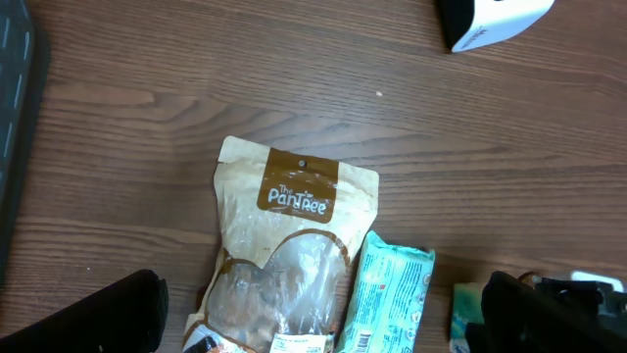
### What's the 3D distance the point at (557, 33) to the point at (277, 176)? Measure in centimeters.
36.6 cm.

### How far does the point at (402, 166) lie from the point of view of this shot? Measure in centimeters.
33.4 cm.

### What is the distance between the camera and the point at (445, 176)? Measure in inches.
13.5 in.

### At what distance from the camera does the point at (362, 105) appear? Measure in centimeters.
32.7 cm.

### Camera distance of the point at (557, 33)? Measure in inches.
14.4 in.

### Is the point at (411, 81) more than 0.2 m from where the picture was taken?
Yes.

